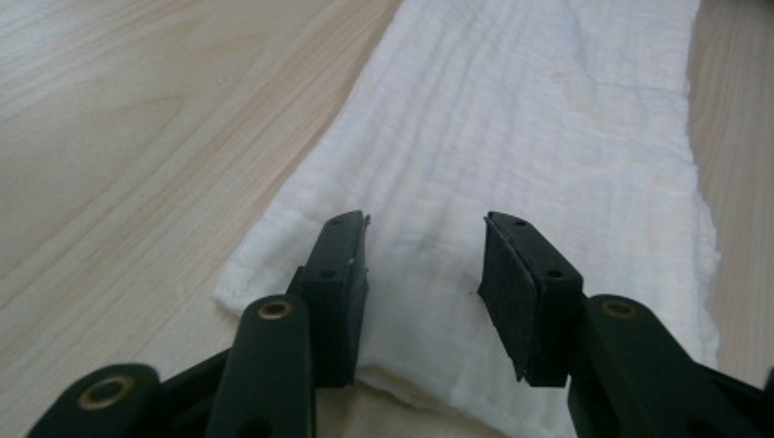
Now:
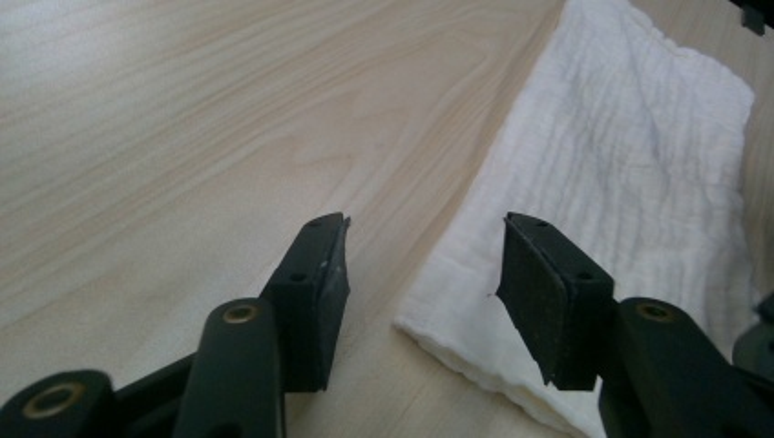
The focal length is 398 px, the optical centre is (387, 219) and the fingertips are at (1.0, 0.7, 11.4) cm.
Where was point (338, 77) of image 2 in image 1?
[172, 4]
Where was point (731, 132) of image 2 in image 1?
[675, 28]
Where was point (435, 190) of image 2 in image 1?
[293, 127]
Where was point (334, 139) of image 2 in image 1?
[160, 77]
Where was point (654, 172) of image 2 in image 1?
[578, 80]
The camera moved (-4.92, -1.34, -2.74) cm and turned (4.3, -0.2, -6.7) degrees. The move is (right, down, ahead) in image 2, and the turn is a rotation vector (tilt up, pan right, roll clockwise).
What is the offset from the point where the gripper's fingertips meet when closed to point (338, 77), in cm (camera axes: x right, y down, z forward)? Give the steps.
Same point in image 1: (172, 4)
Lens distortion: small
With the camera's turn undone = (172, 4) rotated by (-4.3, 0.2, 6.7) degrees = (206, 19)
Disparity in x = 206 − 338 = -132 px
Pixels from centre = 206 − 387 = -181 px
Depth = (focal length × move right − pixels from centre × move ahead) ÷ disparity = (398 × (-4.92) − (-181) × (-2.74)) ÷ (-132) = (-1958.16 − 495.94) ÷ (-132) = -2454.1 ÷ (-132) = 18.6 cm
Right of the camera = (x − centre x) × depth ÷ focal length = (338 − 387) × 18.6 ÷ 398 = -2.3 cm
Down from the camera = (y − centre y) × depth ÷ focal length = (77 − 219) × 18.6 ÷ 398 = -6.6 cm
From the fingertips = (right, down, depth) − fingertips = (-2.3, -6.6, 18.6) − (1.0, 0.7, 11.4) = (-3.3, -7.3, 7.2) cm
Is that point where the fingertips would close? no
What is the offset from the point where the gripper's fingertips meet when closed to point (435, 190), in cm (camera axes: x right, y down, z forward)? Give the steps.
Same point in image 1: (293, 127)
Lens distortion: small
With the camera's turn undone = (293, 127) rotated by (-4.3, 0.2, 6.7) degrees = (305, 148)
Disparity in x = 305 − 435 = -130 px
Pixels from centre = 305 − 387 = -82 px
Depth = (focal length × move right − pixels from centre × move ahead) ÷ disparity = (398 × (-4.92) − (-82) × (-2.74)) ÷ (-130) = (-1958.16 − 224.68) ÷ (-130) = -2182.84 ÷ (-130) = 16.8 cm
Right of the camera = (x − centre x) × depth ÷ focal length = (435 − 387) × 16.8 ÷ 398 = 2.0 cm
Down from the camera = (y − centre y) × depth ÷ focal length = (190 − 219) × 16.8 ÷ 398 = -1.2 cm
From the fingertips = (right, down, depth) − fingertips = (2.0, -1.2, 16.8) − (1.0, 0.7, 11.4) = (1.0, -1.9, 5.4) cm
Is that point where the fingertips would close? no
